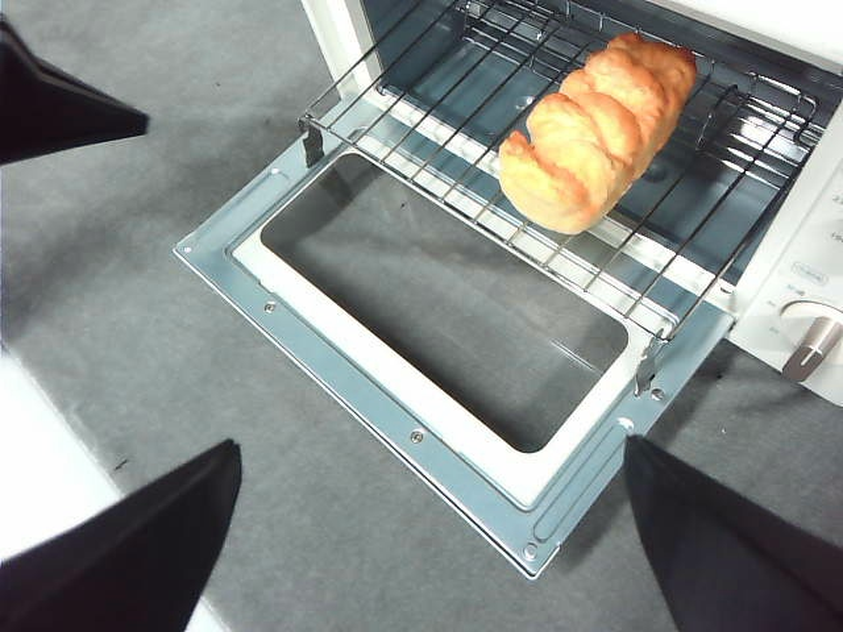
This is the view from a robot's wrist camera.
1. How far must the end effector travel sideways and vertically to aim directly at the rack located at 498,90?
Right by 48 mm and up by 67 mm.
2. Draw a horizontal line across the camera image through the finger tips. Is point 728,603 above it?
No.
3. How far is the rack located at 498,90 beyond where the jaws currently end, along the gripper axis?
Approximately 358 mm.
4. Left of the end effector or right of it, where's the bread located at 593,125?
Right.
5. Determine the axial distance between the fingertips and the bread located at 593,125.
Approximately 168 mm.
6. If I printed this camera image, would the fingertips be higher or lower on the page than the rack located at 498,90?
Lower.
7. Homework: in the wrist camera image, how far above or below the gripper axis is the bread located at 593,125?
Up by 55 mm.
